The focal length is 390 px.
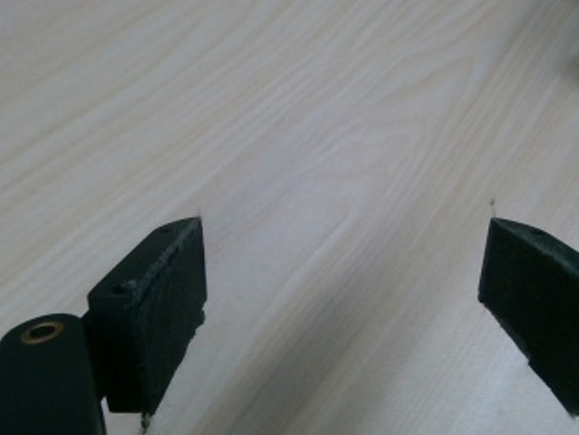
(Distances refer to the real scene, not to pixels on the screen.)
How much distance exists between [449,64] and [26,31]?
24.5 centimetres

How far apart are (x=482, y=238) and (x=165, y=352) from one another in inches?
5.92

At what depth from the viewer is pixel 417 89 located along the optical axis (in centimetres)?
21.5

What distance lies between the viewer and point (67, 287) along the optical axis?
16.7 cm

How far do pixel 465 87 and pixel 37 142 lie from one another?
0.743ft

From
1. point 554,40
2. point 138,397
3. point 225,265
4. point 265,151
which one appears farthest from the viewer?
point 554,40

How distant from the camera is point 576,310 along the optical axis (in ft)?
0.22

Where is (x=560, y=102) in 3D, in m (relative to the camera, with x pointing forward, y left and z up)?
(0.211, -0.152, 0.065)

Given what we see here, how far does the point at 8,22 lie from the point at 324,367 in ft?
0.85

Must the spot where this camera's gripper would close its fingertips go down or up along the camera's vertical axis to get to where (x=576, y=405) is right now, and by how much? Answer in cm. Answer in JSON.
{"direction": "down", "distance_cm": 2.6}

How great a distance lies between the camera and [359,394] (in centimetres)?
14.8

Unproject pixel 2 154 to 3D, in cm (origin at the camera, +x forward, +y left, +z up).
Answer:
(19.5, 13.8, 3.0)

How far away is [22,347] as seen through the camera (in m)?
0.06

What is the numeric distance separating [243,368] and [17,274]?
0.339 feet

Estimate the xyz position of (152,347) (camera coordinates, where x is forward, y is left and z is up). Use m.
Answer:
(0.072, 0.024, -0.023)

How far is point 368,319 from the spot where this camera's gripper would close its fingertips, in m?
0.06

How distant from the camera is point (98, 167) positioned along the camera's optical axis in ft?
0.63

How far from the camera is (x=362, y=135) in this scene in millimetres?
201

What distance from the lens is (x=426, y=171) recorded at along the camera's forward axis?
19.1cm

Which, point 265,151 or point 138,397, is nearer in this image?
point 138,397

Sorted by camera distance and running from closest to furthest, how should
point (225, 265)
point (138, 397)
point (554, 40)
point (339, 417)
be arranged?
point (138, 397)
point (339, 417)
point (225, 265)
point (554, 40)

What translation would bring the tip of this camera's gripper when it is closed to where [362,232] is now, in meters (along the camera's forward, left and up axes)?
(0.064, -0.018, 0.001)

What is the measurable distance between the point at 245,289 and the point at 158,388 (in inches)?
3.61

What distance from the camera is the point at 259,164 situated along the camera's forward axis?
19.2 cm

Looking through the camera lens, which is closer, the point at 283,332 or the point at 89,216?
the point at 283,332

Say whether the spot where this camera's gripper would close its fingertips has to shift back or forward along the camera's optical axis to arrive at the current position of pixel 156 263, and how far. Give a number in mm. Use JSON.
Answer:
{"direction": "back", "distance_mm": 37}

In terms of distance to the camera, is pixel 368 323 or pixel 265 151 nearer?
pixel 368 323
